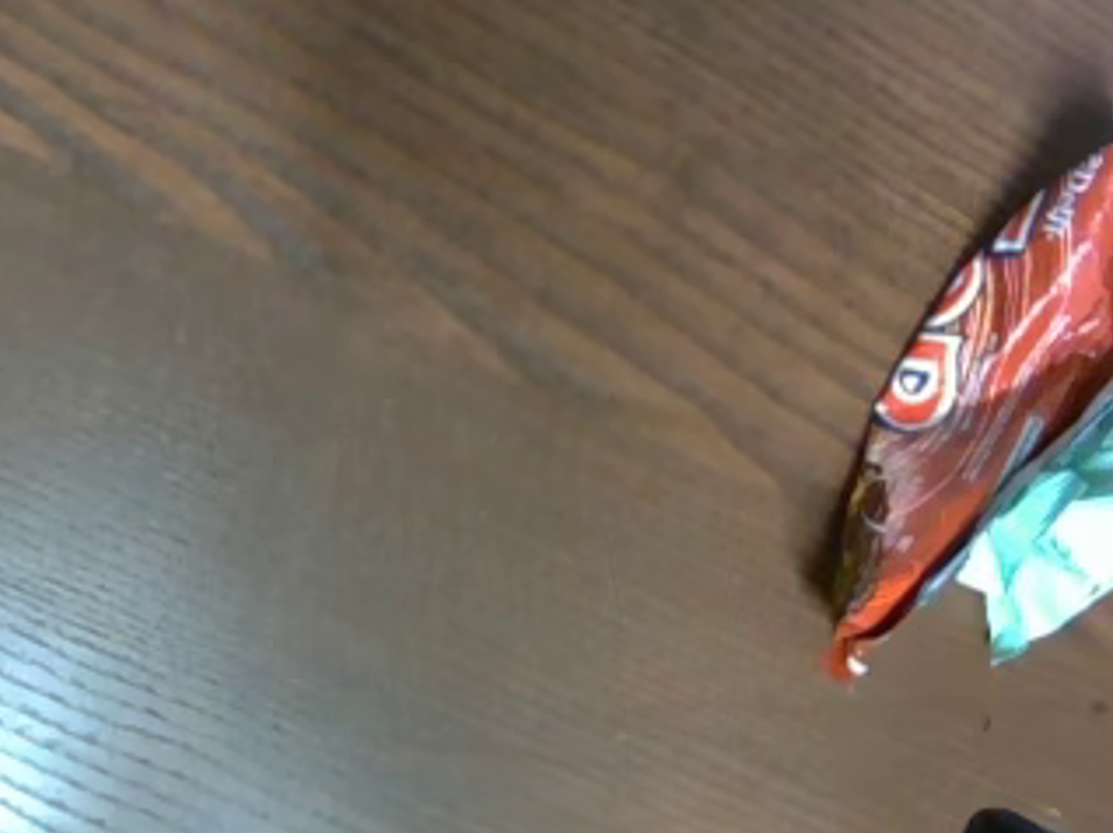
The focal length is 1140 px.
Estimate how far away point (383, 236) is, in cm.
31.4
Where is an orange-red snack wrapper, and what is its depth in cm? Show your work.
Location: (1034, 341)
Edges: (914, 343), (1038, 461)
Size in the image = √((1038 - 914)² + (461 - 343)²) = 171 px
Actual size ≈ 4.7 cm
Distance = focal length × actual size / size in the image = 1140 × 4.7 / 171 = 31.3 cm
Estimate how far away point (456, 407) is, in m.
0.321
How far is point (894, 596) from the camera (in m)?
0.312
